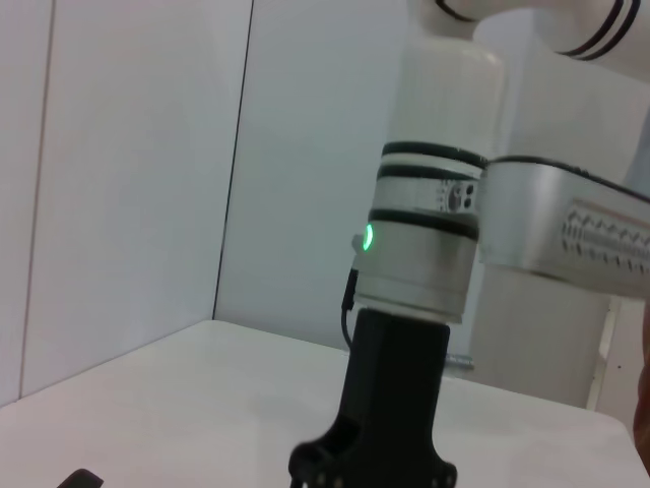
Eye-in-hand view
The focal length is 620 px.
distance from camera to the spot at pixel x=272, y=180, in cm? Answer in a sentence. Seen from the camera, the spot at pixel x=272, y=180 lies at a depth of 91.3cm.
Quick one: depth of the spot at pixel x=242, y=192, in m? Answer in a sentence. The estimated depth of the spot at pixel x=242, y=192 from the camera is 0.923m.
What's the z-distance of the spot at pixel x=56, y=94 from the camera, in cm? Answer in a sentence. In camera coordinates, the spot at pixel x=56, y=94 has a depth of 54.8cm.
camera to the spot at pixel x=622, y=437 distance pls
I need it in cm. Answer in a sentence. The z-distance from the camera to the spot at pixel x=622, y=437 is 72.4cm.
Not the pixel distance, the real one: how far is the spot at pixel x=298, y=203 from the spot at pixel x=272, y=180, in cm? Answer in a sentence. A string stretched from the spot at pixel x=298, y=203 to the spot at pixel x=272, y=180 would measure 5.1cm.
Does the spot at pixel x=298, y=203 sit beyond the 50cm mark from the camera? Yes.
